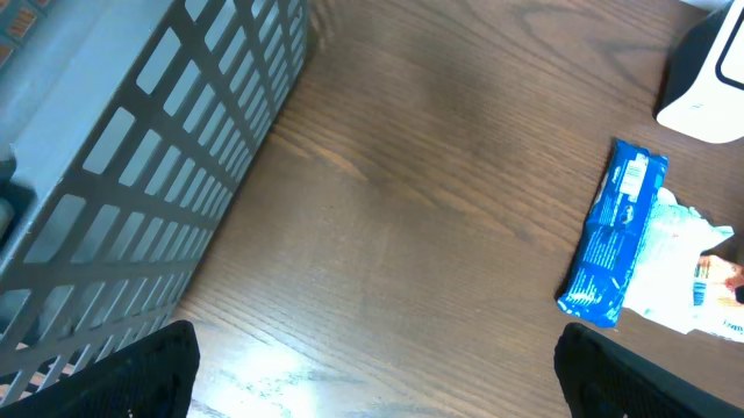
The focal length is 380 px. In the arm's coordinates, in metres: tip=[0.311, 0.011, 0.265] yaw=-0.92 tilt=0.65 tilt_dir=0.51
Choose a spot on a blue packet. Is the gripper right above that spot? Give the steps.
Blue packet: pixel (589, 301)
Where the gripper would land: (343, 298)
Offset right in the picture ≈ 0.237 m
Offset up in the picture ≈ -0.003 m
Picture right, in the arm's axes = (cos(yaw), sin(yaw)) = (cos(-0.92), sin(-0.92)) = (0.606, -0.796)
Picture up, in the arm's axes = (-sin(yaw), cos(yaw)) = (0.796, 0.606)
Move = offset right · picture right + offset up · picture up = 0.237 · (0.606, -0.796) + (-0.003) · (0.796, 0.606) = (0.141, -0.190) m
New position = tip + move = (0.311, 0.011) + (0.141, -0.190) = (0.452, -0.179) m
Distance to move = √(0.141² + (-0.190)²) = 0.237 m
Lined up (within 0.02 m)? 0.237 ≥ 0.02, so no
